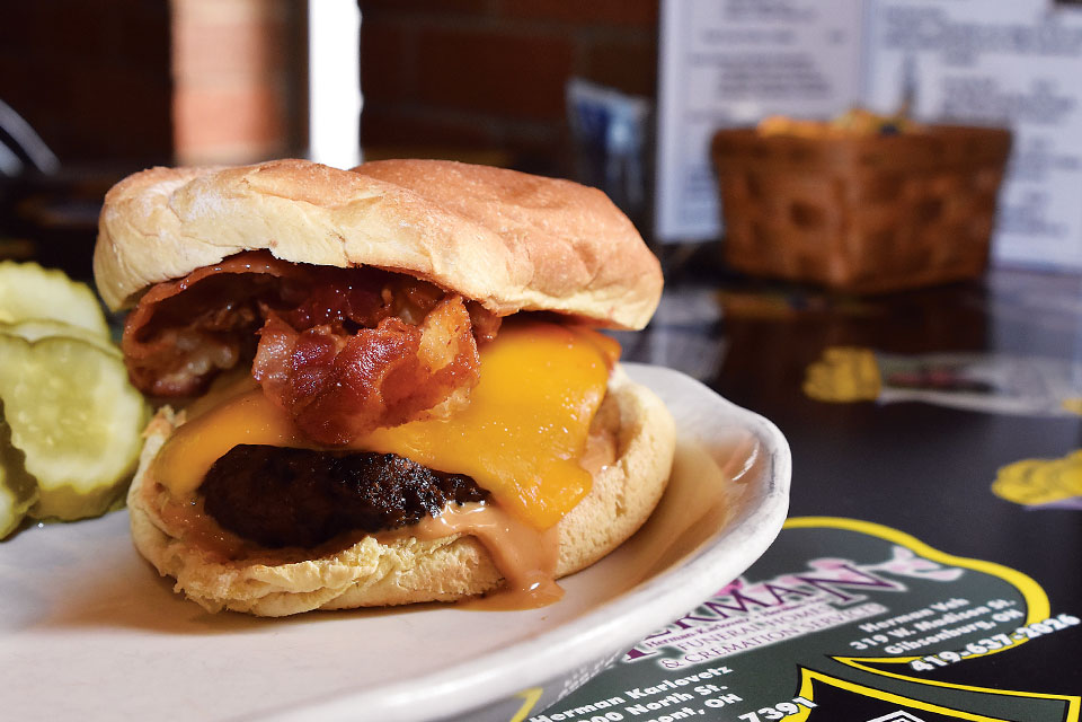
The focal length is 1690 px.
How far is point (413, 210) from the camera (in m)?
0.336
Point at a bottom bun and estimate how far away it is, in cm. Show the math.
Location: (416, 556)
Endpoints: (163, 574), (664, 484)
Size in the image = sqrt((664 - 163)^2 + (574 - 484)^2) = 509 px
Actual size: about 10.3 cm
Depth = focal length * actual size / size in the image = 1690 * 10.3 / 509 = 34.2 cm
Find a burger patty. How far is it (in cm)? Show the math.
Location: (324, 494)
Endpoints: (204, 494), (486, 492)
Size in the image = sqrt((486 - 204)^2 + (494 - 492)^2) = 282 px
Actual size: about 5.7 cm
Depth = focal length * actual size / size in the image = 1690 * 5.7 / 282 = 34.2 cm
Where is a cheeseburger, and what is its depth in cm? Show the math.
Location: (382, 381)
Endpoints: (125, 345), (671, 422)
Size in the image = sqrt((671 - 125)^2 + (422 - 345)^2) = 551 px
Actual size: about 11.3 cm
Depth = focal length * actual size / size in the image = 1690 * 11.3 / 551 = 34.7 cm
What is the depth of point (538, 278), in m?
0.361
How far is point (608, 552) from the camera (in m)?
0.363
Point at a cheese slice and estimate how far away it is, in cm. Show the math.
Location: (475, 440)
Endpoints: (160, 454), (596, 410)
Size in the image = sqrt((596 - 160)^2 + (454 - 410)^2) = 438 px
Actual size: about 9.1 cm
Depth = focal length * actual size / size in the image = 1690 * 9.1 / 438 = 35.1 cm
